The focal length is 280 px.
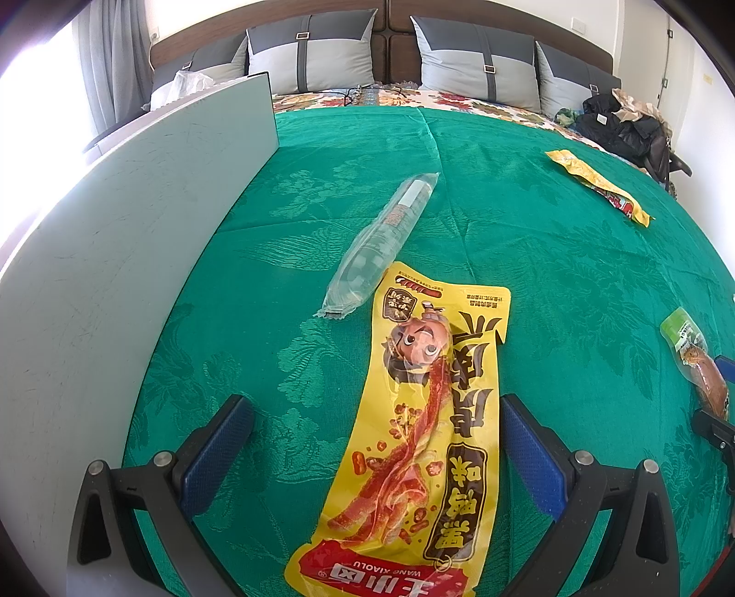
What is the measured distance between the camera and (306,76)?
0.81m

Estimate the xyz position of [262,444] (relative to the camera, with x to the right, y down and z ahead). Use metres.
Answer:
(-0.045, 0.053, 0.103)

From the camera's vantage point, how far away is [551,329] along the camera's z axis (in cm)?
13.2

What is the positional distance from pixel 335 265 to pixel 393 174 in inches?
4.86

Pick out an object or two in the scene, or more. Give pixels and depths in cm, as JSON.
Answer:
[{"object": "long yellow packet", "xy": [413, 436], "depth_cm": 9.8}, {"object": "green cloth", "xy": [551, 275], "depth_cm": 15.7}]

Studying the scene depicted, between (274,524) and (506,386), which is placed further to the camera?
(506,386)

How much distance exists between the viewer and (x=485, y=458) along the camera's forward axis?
0.299 feet

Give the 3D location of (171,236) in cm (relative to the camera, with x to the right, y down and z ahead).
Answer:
(-12.1, -4.8, 13.5)

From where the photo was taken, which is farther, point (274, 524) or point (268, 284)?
point (268, 284)

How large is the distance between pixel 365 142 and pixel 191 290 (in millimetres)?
246

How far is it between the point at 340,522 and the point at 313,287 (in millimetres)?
115

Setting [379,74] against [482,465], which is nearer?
[482,465]

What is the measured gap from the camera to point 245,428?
100 millimetres

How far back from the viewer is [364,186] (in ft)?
0.70

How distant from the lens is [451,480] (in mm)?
87

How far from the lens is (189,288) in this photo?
153mm

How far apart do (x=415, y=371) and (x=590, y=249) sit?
0.19m

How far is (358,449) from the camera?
0.10 meters
